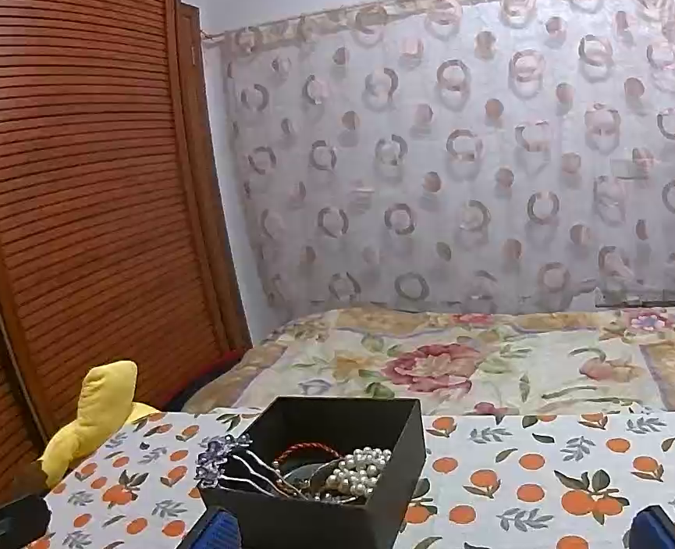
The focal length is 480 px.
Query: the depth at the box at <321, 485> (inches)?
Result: 13.5 inches
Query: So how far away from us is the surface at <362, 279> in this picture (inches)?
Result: 92.3 inches
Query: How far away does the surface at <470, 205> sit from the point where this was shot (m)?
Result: 2.093 meters
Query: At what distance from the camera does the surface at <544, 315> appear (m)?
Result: 1.369 meters
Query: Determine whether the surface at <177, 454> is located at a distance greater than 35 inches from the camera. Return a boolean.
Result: False
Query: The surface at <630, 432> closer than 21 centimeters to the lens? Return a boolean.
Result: False
